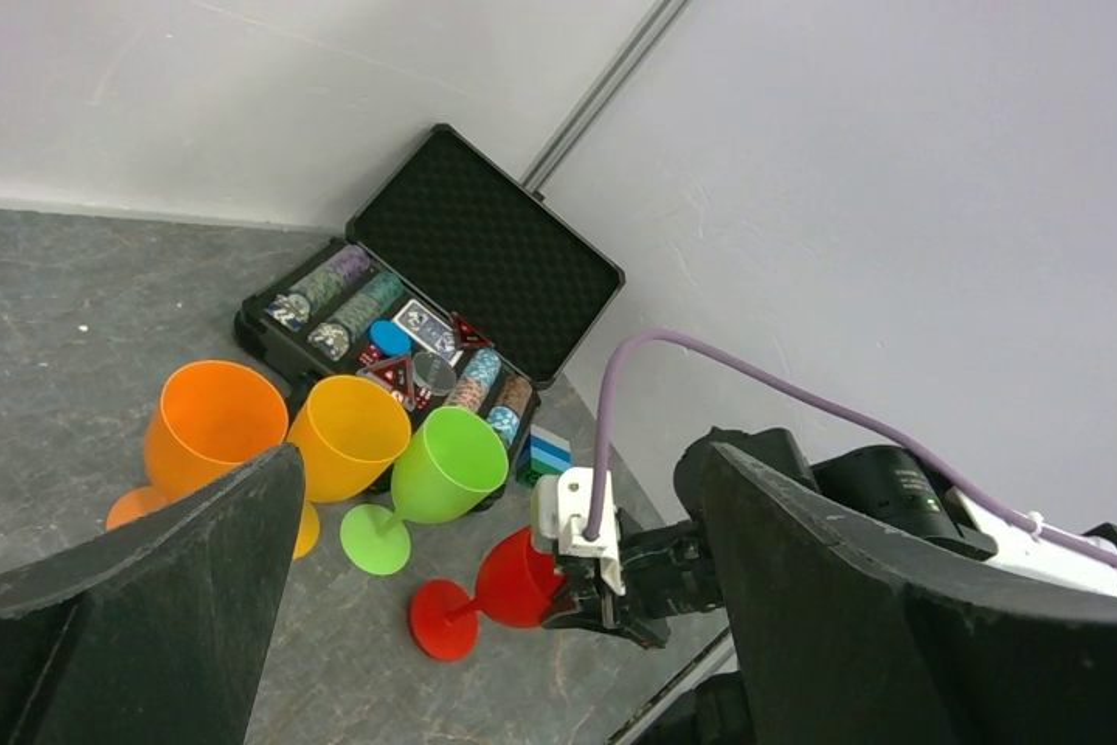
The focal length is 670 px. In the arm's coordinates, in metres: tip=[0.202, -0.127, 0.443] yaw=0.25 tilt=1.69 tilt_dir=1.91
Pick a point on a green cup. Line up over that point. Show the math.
Green cup: pixel (469, 477)
Where the gripper would land: below the picture
Gap right in the picture ≈ 0.158 m
Gap up in the picture ≈ 0.274 m
Picture right, in the arm's axes = (cos(yaw), sin(yaw)) = (cos(0.25), sin(0.25)) = (0.969, 0.247)
Picture up, in the arm's axes = (-sin(yaw), cos(yaw)) = (-0.247, 0.969)
Move = gap right × picture right + gap up × picture up = 0.158 × (0.969, 0.247) + 0.274 × (-0.247, 0.969) = (0.085, 0.305) m
Target = tip + move = (0.202, -0.127) + (0.085, 0.305) = (0.287, 0.178) m
Length of the move = √(0.085² + 0.305²) = 0.317 m
Already lined up (within 0.02 m)? 0.317 ≥ 0.02, so no
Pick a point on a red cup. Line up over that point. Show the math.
Red cup: pixel (520, 582)
Where the gripper would land: below the picture
Gap right in the picture ≈ 0.198 m
Gap up in the picture ≈ 0.176 m
Picture right, in the arm's axes = (cos(yaw), sin(yaw)) = (cos(0.25), sin(0.25)) = (0.969, 0.247)
Picture up, in the arm's axes = (-sin(yaw), cos(yaw)) = (-0.247, 0.969)
Move = gap right × picture right + gap up × picture up = 0.198 × (0.969, 0.247) + 0.176 × (-0.247, 0.969) = (0.148, 0.219) m
Target = tip + move = (0.202, -0.127) + (0.148, 0.219) = (0.350, 0.092) m
Length of the move = √(0.148² + 0.219²) = 0.264 m
Already lined up (within 0.02 m)? 0.264 ≥ 0.02, so no
